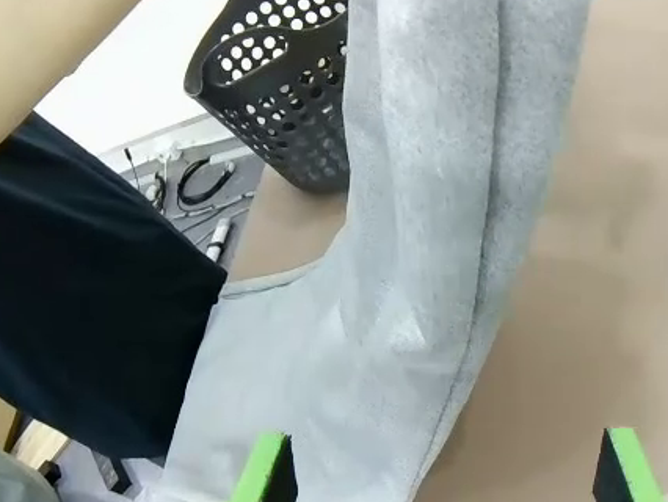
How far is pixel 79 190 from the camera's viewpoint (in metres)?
0.581

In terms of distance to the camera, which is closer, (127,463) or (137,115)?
(137,115)

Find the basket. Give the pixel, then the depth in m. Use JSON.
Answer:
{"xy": [279, 65], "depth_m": 0.500}

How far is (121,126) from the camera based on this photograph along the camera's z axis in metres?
1.158

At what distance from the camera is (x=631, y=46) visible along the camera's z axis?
1.924ft

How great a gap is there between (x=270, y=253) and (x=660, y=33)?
0.552 meters

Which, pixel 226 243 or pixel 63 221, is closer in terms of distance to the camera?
pixel 63 221

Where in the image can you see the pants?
(460,190)

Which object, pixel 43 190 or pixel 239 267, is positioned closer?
pixel 43 190

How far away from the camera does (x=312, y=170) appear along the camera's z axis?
2.065 ft

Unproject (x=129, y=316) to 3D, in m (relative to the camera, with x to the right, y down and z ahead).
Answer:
(-0.229, 0.072, 0.604)

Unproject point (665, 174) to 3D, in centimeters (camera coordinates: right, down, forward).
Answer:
(31.5, -7.4, 47.2)

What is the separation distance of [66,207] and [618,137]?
1.895 ft

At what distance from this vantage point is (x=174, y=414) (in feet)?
2.146

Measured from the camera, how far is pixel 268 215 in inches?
28.05

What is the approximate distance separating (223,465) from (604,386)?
14.25 inches

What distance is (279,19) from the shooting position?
27.50 inches

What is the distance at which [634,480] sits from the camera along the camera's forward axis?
0.107m

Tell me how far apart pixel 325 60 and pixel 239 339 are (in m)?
0.310
